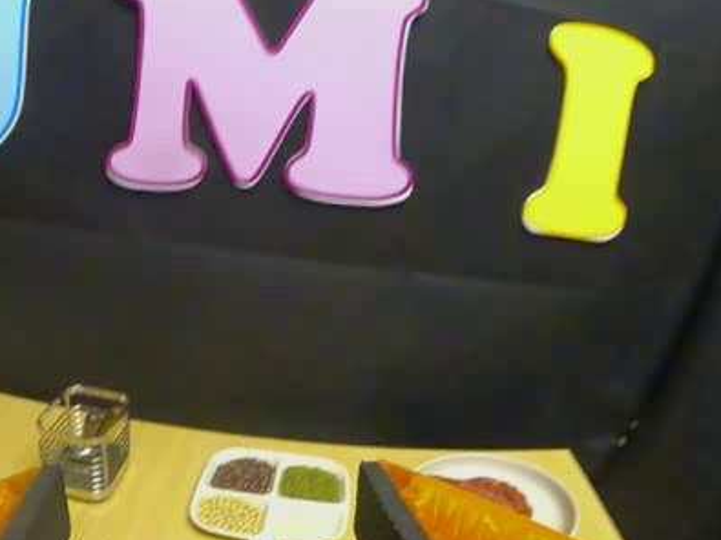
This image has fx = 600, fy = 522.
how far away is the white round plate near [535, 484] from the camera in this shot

~63.7 cm.

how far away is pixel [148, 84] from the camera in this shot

~64.5 cm.

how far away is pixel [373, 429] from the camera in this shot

~82.7 cm.

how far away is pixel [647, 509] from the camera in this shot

~86.4 cm.

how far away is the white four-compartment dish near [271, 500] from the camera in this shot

~57.4 cm.

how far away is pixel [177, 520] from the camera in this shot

~54.0 cm.

